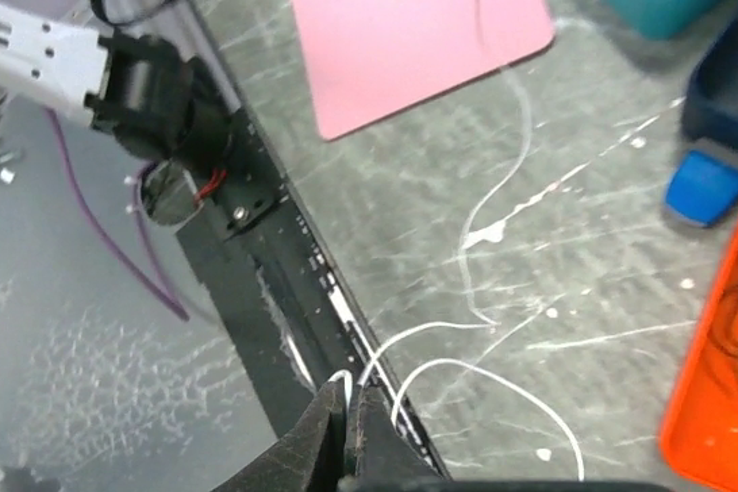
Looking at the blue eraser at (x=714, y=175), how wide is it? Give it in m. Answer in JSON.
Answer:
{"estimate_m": 0.043}
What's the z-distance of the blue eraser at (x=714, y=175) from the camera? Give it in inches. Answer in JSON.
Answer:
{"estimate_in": 15.6}
